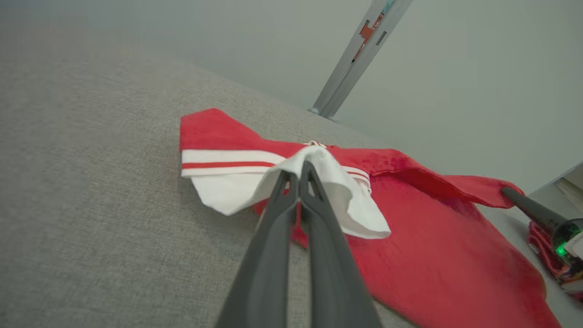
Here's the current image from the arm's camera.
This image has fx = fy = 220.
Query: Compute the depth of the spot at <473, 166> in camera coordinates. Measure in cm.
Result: I'd estimate 81.2 centimetres.
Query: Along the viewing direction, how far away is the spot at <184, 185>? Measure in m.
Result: That's 0.166 metres.
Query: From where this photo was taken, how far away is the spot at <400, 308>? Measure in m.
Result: 0.158 metres, roughly.
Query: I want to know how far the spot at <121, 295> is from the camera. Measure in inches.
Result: Roughly 4.3 inches from the viewpoint.
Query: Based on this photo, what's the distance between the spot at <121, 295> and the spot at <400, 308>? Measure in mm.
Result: Looks like 179 millimetres.
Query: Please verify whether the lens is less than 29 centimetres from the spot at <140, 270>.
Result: yes
